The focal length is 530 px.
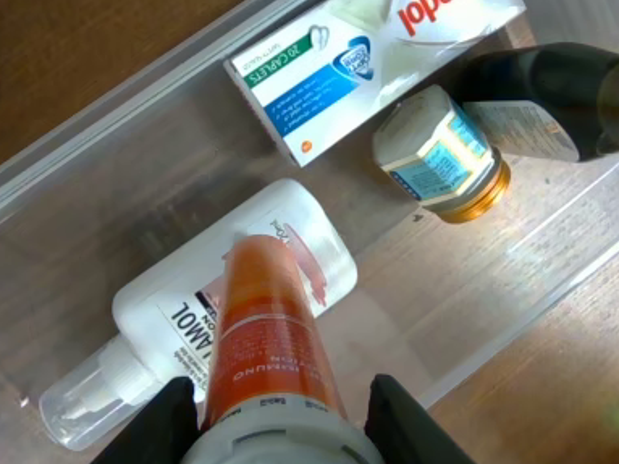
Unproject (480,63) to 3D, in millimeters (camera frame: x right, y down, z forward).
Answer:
(77, -76, 237)

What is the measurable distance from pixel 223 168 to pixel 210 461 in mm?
177

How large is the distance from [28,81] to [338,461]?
0.661ft

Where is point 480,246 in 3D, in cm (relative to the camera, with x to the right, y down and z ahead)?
(9.2, 0.8, 28.7)

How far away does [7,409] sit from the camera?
9.11 inches

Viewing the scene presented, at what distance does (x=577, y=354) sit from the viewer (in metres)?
0.323

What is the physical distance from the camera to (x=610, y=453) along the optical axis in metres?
0.348

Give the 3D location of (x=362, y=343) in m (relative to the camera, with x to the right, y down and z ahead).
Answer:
(0.028, 0.058, 0.278)

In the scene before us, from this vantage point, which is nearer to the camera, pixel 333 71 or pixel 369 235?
pixel 333 71

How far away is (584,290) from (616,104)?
0.165m

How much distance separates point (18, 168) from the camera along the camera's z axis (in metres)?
0.213

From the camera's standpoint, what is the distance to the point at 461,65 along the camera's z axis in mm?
249

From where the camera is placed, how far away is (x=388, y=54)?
21.3 cm

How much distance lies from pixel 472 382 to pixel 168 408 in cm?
25.8

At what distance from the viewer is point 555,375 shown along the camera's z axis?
321 mm

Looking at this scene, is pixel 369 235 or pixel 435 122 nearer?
pixel 435 122

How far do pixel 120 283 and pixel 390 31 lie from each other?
159 millimetres

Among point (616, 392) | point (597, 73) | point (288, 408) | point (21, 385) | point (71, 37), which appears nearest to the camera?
point (288, 408)

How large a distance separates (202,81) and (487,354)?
214 millimetres

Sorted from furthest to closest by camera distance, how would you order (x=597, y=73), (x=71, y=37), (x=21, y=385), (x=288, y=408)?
(x=21, y=385), (x=71, y=37), (x=597, y=73), (x=288, y=408)

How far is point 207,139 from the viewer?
23.3 centimetres

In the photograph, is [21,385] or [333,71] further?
[21,385]

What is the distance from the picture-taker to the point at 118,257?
232 millimetres
